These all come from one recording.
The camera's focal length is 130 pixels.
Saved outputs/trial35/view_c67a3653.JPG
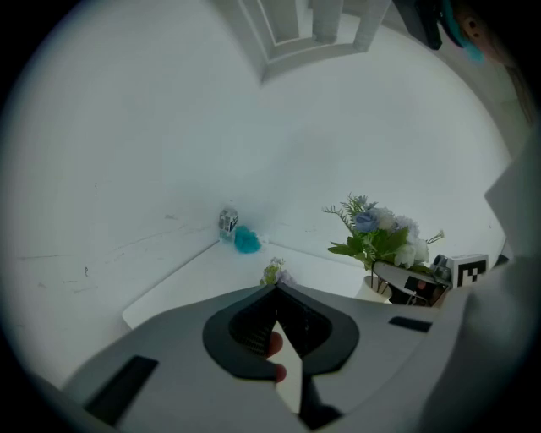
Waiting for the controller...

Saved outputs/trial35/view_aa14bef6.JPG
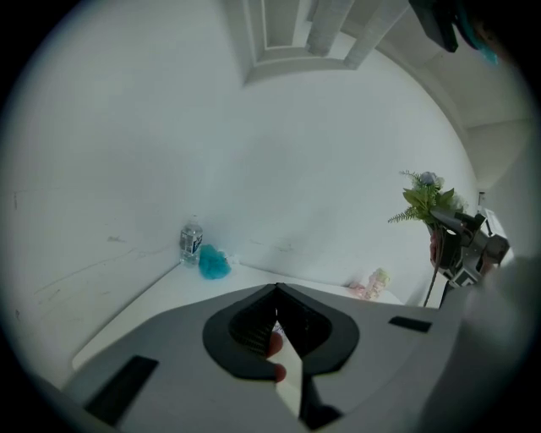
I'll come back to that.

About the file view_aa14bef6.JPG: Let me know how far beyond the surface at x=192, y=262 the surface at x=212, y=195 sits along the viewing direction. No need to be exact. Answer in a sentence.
Seen from the camera, the surface at x=212, y=195 lies further off than the surface at x=192, y=262 by about 93 millimeters.

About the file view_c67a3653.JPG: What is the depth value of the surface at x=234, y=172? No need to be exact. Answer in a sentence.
Seen from the camera, the surface at x=234, y=172 lies at a depth of 553 millimeters.

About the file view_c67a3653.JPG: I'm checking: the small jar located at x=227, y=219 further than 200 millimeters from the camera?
Yep.

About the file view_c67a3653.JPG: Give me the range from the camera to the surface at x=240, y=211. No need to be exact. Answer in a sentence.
The distance from the camera to the surface at x=240, y=211 is 665 millimeters.

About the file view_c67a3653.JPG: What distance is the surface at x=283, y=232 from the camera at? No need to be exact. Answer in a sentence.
The z-distance from the camera to the surface at x=283, y=232 is 644 millimeters.

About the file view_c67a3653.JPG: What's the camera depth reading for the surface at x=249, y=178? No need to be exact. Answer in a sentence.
The distance between the lens and the surface at x=249, y=178 is 612 millimeters.

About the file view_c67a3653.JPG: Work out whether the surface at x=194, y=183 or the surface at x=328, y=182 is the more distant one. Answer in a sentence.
Looking at the surface at x=194, y=183 and the surface at x=328, y=182, the one further back is the surface at x=328, y=182.

